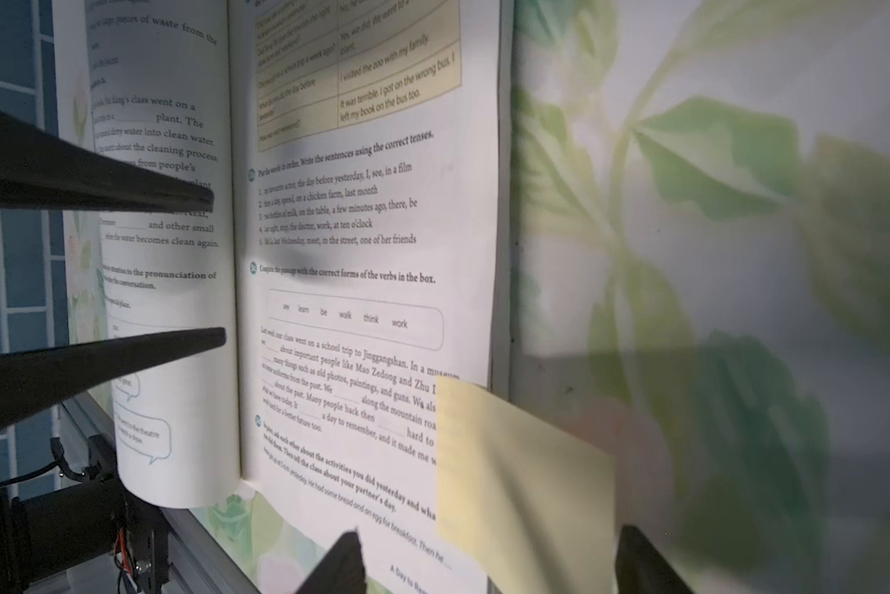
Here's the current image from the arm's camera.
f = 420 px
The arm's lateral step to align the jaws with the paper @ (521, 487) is 13 mm to the right.
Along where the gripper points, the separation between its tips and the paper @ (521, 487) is 24 mm.
